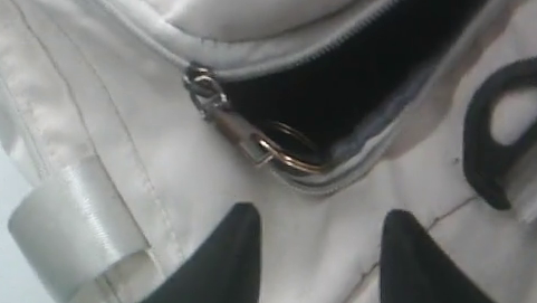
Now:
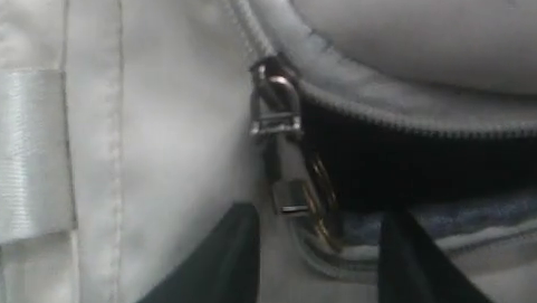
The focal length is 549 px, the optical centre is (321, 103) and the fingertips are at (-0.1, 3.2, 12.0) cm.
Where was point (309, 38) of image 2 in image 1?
[203, 44]
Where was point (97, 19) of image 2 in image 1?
[102, 112]
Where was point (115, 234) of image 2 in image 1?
[170, 234]
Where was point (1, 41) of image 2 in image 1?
[53, 155]
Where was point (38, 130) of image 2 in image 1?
[96, 194]
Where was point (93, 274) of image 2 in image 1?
[168, 265]
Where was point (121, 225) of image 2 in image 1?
[171, 227]
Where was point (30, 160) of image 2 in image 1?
[99, 213]
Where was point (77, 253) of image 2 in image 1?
[156, 260]
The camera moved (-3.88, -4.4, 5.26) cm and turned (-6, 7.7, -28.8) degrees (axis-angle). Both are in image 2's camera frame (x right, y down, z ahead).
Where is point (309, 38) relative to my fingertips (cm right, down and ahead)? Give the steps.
Same point in image 1: (203, 44)
Lens distortion: small
Corrected for the turn = (203, 44) rotated by (6, -7.7, 28.8) degrees = (184, -87)
Parallax in x = 184 - 309 = -125 px
Pixels from centre = 184 - 321 = -137 px
Depth = (focal length * move right - pixels from centre * move ahead) / parallax = (549 * (-3.88) - (-137) * 5.26) / (-125) = (-2130.12 - (-720.62)) / (-125) = -1409.5 / (-125) = 11.3 cm
Right of the camera = (x - centre x) * depth / focal length = (309 - 321) * 11.3 / 549 = -0.2 cm
Down from the camera = (y - centre y) * depth / focal length = (38 - 103) * 11.3 / 549 = -1.3 cm
Offset = (right, down, depth) - fingertips = (-0.2, -1.3, 11.3) - (-0.1, 3.2, 12.0) = (-0.1, -4.5, -0.7) cm
Between the fingers? no
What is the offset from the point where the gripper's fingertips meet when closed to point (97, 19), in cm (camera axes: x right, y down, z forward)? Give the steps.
Same point in image 1: (102, 112)
Lens distortion: small
Corrected for the turn = (102, 112) rotated by (6, -7.7, 28.8) degrees = (50, -79)
Parallax in y = -79 - 19 = -98 px
Pixels from centre = -79 - 103 = -182 px
Depth = (focal length * move down - pixels from centre * move ahead) / parallax = (549 * (-4.4) - (-182) * 5.26) / (-98) = (-2415.6 - (-957.32)) / (-98) = -1458.28 / (-98) = 14.9 cm
Right of the camera = (x - centre x) * depth / focal length = (97 - 321) * 14.9 / 549 = -6.1 cm
Down from the camera = (y - centre y) * depth / focal length = (19 - 103) * 14.9 / 549 = -2.3 cm
Offset = (right, down, depth) - fingertips = (-6.1, -2.3, 14.9) - (-0.1, 3.2, 12.0) = (-6.0, -5.5, 2.9) cm
Between the fingers? no
